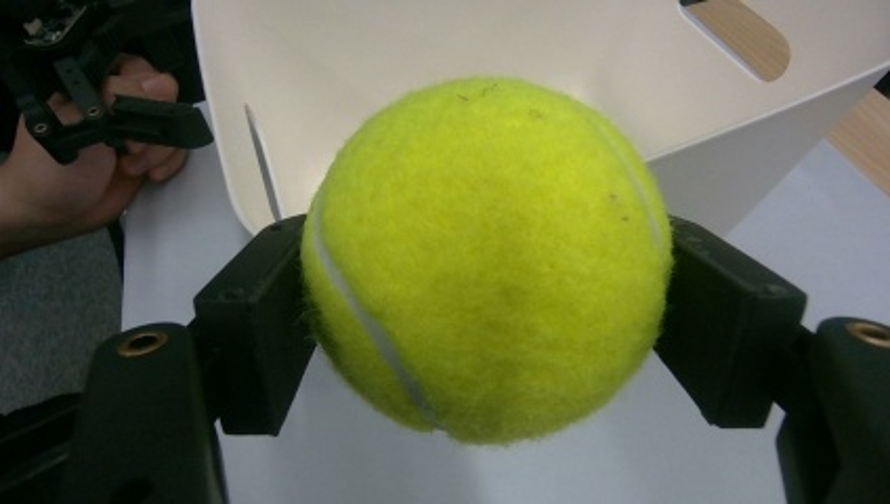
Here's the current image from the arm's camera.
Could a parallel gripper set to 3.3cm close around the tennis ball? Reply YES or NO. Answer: NO
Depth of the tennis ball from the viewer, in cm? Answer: 6.8cm
